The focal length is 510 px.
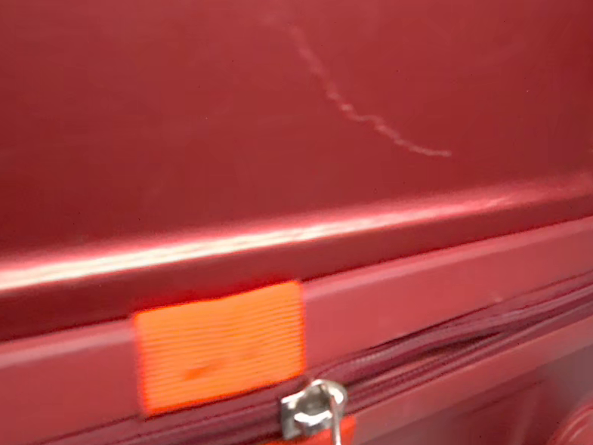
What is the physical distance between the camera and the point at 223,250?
0.309ft

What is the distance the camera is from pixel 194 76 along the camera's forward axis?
0.085 metres

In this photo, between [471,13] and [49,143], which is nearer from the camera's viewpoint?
[49,143]

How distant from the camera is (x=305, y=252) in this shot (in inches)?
4.00

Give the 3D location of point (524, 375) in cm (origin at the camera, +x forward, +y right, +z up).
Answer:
(16.8, 8.2, -5.1)

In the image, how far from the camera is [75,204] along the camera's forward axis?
0.272ft

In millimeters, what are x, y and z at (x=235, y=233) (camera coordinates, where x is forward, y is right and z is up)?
(95, -11, -3)

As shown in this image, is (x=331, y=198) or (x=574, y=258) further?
(x=574, y=258)

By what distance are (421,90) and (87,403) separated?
84 millimetres

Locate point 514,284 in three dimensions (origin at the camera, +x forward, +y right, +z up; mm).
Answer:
(132, 60, -16)

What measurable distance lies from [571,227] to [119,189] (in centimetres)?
11.9

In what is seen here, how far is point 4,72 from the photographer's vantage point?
75 mm

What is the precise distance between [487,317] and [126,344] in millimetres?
92

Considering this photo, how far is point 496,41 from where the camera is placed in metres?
0.108

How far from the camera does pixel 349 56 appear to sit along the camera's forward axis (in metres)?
0.095

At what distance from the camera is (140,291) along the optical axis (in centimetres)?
9.0

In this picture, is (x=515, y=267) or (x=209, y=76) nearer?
(x=209, y=76)

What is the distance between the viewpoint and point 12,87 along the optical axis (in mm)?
76

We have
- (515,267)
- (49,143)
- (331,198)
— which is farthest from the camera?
(515,267)

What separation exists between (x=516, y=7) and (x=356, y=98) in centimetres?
4.2

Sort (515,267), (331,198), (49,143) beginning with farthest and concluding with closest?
(515,267), (331,198), (49,143)

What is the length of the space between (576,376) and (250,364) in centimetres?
15.5

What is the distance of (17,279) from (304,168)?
0.050 metres
